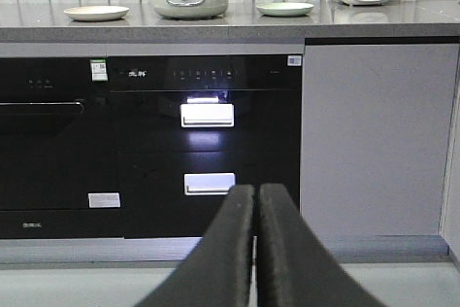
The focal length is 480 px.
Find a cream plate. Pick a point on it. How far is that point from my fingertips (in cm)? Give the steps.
Where the fingertips would meet: at (258, 220), depth ~ 12.0 cm
Cream plate: at (93, 12), depth ~ 151.3 cm
Forward = object depth - fingertip depth = 151.3 - 12.0 = 139.3 cm
Right of the fingertips ~ -51.3 cm
Down from the fingertips ~ -30.7 cm
Straight-line distance = sqrt(forward**2 + right**2 + down**2) = sqrt(139.3**2 + (-51.3)**2 + (-30.7)**2) = 151.6 cm
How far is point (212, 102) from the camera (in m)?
1.46
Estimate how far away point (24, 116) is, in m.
1.46
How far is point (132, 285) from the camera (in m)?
1.53
